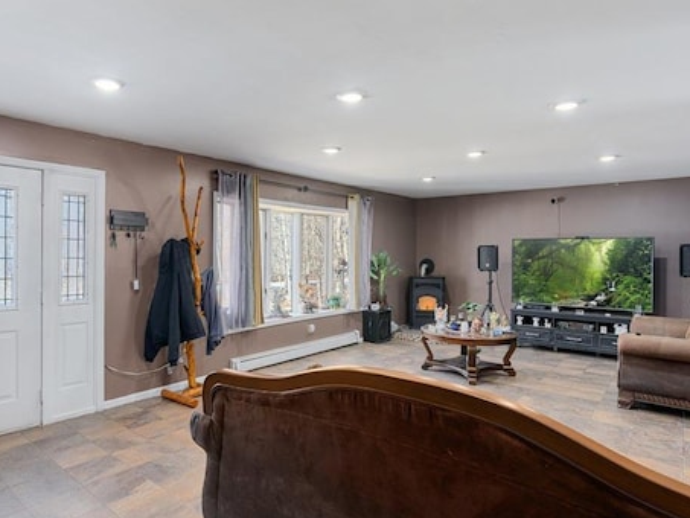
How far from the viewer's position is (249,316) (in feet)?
16.8

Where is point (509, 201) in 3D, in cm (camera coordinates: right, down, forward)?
(265, -93, 781)

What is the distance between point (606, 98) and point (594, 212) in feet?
14.5

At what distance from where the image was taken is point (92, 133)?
3.74 meters

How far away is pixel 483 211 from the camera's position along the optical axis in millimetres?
8051

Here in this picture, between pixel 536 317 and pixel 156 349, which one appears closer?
pixel 156 349

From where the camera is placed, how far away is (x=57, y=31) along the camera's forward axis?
6.60 ft

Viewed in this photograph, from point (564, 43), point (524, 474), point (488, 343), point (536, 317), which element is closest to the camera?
point (524, 474)

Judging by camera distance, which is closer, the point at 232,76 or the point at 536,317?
the point at 232,76

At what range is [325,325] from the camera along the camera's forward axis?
6440 mm

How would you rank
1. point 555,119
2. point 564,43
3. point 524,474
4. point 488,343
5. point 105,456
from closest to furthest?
1. point 524,474
2. point 564,43
3. point 105,456
4. point 555,119
5. point 488,343

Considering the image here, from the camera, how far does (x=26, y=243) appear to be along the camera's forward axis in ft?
11.0

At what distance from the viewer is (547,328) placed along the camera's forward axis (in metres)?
6.82

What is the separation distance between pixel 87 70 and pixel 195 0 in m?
1.05

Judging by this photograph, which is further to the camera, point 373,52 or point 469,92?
point 469,92

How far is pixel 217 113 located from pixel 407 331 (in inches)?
217

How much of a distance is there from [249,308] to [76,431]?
2.17m

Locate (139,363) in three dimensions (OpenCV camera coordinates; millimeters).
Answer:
(-1930, 976, 4104)

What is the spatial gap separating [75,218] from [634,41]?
396cm

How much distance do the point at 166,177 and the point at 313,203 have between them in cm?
234

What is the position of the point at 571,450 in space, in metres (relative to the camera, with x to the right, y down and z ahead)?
(0.54, 0.46, 1.15)

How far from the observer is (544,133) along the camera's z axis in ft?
13.4

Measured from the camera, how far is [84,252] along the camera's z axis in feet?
12.2
